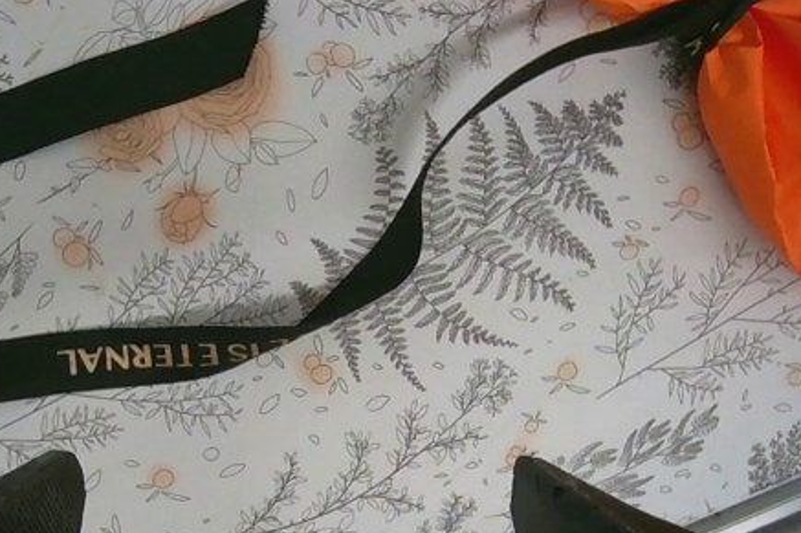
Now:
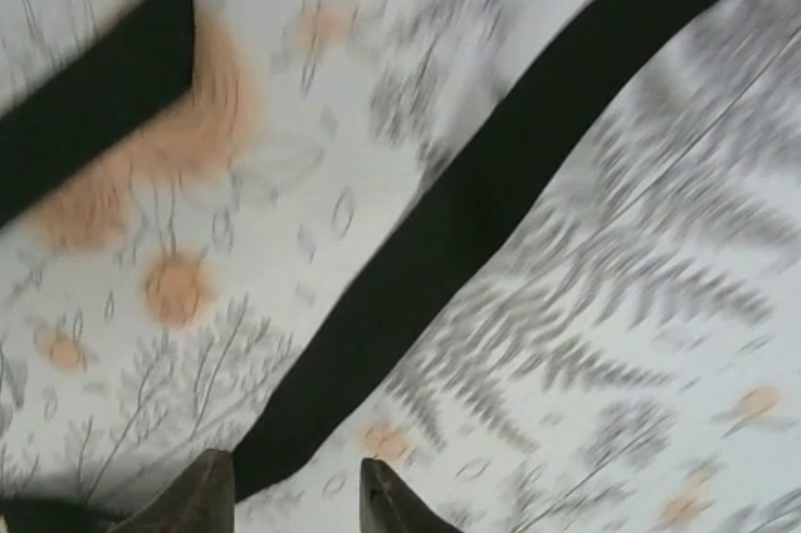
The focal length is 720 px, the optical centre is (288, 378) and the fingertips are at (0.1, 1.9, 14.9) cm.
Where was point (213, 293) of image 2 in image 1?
[213, 226]
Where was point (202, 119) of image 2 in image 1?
[238, 100]
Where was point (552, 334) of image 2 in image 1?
[444, 298]
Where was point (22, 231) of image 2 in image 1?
[77, 147]
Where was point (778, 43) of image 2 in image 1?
[579, 138]
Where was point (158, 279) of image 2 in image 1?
[174, 206]
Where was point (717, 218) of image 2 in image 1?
[547, 235]
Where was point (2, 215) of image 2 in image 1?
[66, 130]
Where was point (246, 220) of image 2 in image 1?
[252, 176]
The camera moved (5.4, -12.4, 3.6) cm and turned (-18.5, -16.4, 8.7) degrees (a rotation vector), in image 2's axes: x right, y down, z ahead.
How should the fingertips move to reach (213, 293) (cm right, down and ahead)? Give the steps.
In image 1: (213, 226)
Lens distortion: small
With the camera's turn undone = (213, 226) rotated by (18.5, 16.4, -8.7) degrees = (381, -49)
Shift in y = -49 - 293 = -342 px
Pixels from centre = -49 - 378 = -427 px
Depth = (focal length * move down - pixels from centre * move ahead) / shift = (720 * (-12.4) - (-427) * 3.6) / (-342) = (-8928 - (-1537.2)) / (-342) = -7390.8 / (-342) = 21.6 cm
Right of the camera = (x - centre x) * depth / focal length = (213 - 288) * 21.6 / 720 = -2.2 cm
Down from the camera = (y - centre y) * depth / focal length = (293 - 378) * 21.6 / 720 = -2.6 cm
Offset = (right, down, depth) - fingertips = (-2.2, -2.6, 21.6) - (0.1, 1.9, 14.9) = (-2.3, -4.5, 6.7) cm
If I closed now, would that point be between the fingertips? no
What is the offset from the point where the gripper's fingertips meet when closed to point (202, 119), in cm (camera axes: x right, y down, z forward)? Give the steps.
In image 1: (238, 100)
Lens distortion: small
With the camera's turn undone = (238, 100) rotated by (18.5, 16.4, -8.7) degrees = (387, -228)
Shift in y = -228 - 119 = -347 px
Pixels from centre = -228 - 378 = -606 px
Depth = (focal length * move down - pixels from centre * move ahead) / shift = (720 * (-12.4) - (-606) * 3.6) / (-347) = (-8928 - (-2181.6)) / (-347) = -6746.4 / (-347) = 19.4 cm
Right of the camera = (x - centre x) * depth / focal length = (202 - 288) * 19.4 / 720 = -2.3 cm
Down from the camera = (y - centre y) * depth / focal length = (119 - 378) * 19.4 / 720 = -7.0 cm
Offset = (right, down, depth) - fingertips = (-2.3, -7.0, 19.4) - (0.1, 1.9, 14.9) = (-2.4, -8.9, 4.5) cm
If I closed now, would that point be between the fingertips? no
